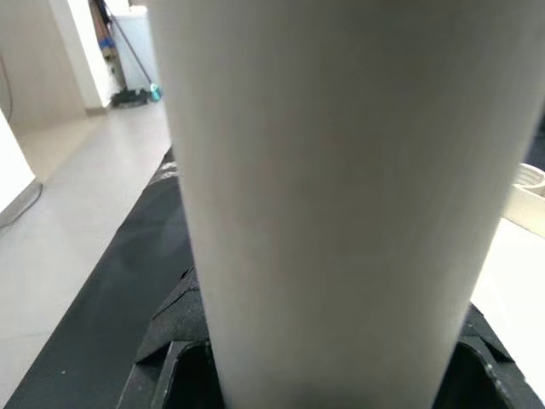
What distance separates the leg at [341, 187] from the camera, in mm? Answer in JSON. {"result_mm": 43}
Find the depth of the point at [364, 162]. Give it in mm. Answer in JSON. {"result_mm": 41}
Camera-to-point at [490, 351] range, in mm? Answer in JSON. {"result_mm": 63}
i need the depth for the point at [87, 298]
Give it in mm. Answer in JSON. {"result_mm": 234}
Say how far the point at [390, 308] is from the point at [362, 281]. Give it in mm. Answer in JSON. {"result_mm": 8}
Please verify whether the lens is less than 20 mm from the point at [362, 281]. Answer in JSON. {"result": false}
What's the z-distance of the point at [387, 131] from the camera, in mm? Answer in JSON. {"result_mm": 39}
